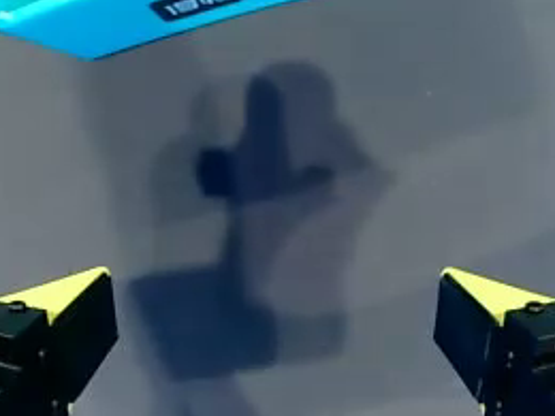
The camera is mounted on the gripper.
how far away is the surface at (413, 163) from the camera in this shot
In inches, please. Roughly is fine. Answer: About 14 in
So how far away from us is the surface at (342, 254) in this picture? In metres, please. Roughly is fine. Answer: About 0.37 m
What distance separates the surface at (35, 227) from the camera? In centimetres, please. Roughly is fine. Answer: About 36 cm
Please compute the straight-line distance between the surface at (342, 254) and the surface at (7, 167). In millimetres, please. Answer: About 297 mm
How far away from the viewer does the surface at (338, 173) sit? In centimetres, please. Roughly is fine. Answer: About 35 cm
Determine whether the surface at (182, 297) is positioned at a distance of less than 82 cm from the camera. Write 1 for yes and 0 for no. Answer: 1
